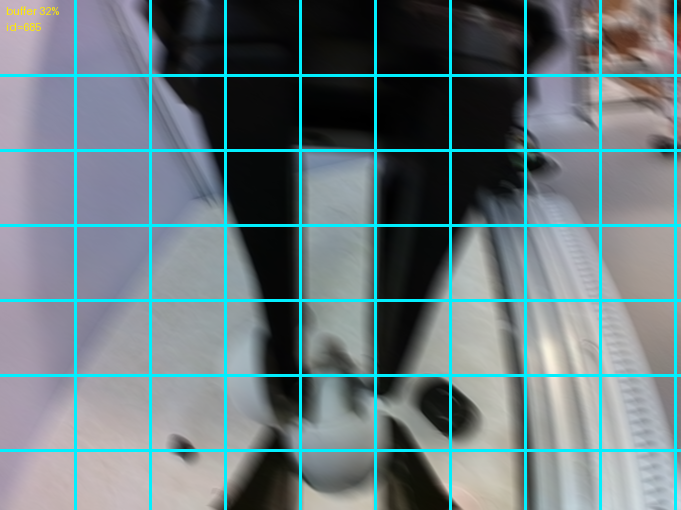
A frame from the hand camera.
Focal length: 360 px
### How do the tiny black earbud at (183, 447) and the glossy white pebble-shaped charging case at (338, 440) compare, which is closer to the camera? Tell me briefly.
The glossy white pebble-shaped charging case is closest.

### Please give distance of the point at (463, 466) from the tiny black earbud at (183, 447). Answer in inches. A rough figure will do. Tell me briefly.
I'd say 12 inches.

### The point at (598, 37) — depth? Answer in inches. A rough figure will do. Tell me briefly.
I'd estimate 33 inches.

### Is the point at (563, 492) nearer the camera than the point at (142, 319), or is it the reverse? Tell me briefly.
the point at (563, 492)

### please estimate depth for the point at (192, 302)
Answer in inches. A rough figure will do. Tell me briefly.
Around 23 inches.

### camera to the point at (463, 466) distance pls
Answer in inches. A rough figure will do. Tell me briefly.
Around 10 inches.

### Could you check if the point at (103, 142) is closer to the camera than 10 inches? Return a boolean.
False

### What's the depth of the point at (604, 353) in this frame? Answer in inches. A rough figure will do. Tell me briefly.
It's 11 inches away.

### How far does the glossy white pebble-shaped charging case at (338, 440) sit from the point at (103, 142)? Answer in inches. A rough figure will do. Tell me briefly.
About 34 inches apart.

